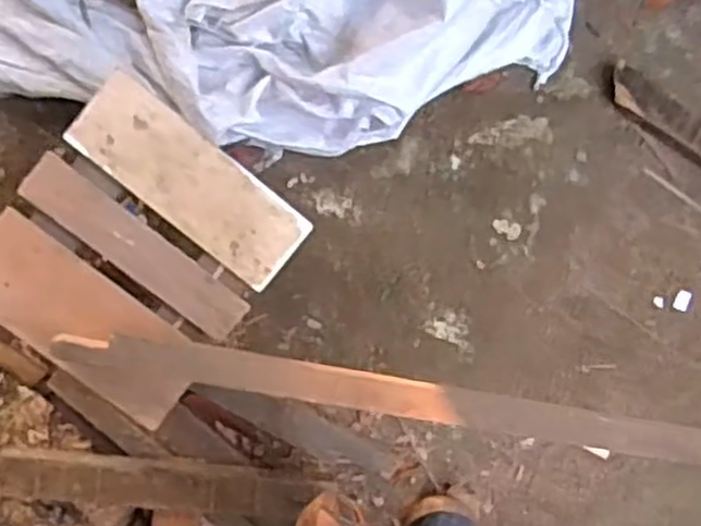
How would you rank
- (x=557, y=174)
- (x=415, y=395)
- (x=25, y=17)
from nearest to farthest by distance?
(x=415, y=395) → (x=25, y=17) → (x=557, y=174)

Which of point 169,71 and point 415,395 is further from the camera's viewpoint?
point 169,71

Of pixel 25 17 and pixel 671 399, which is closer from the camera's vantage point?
pixel 25 17

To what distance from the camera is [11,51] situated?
42.91 inches

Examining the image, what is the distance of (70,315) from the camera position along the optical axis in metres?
0.894

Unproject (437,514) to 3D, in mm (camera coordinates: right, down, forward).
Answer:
(127, 369, 1157)

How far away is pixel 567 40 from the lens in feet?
3.907

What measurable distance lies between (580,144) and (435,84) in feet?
0.863

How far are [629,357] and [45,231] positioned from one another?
851 millimetres

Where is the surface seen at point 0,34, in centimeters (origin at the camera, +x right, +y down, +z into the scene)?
(-45.9, -29.8, 109.0)

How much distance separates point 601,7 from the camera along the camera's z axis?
1215mm

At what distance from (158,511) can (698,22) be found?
1061mm

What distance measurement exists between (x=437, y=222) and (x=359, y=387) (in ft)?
1.273

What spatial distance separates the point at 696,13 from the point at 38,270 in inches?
39.35

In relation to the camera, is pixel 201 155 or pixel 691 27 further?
pixel 691 27

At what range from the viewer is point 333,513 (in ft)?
2.016

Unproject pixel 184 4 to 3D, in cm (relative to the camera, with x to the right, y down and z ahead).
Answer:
(-22.2, -34.3, 111.2)

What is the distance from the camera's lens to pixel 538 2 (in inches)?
45.49

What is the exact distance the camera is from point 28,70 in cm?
109.2

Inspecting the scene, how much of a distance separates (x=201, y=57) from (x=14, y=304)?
1.413 ft

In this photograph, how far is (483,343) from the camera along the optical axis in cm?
122.3

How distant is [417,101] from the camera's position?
3.624 ft

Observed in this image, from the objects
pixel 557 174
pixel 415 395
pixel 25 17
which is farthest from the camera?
pixel 557 174
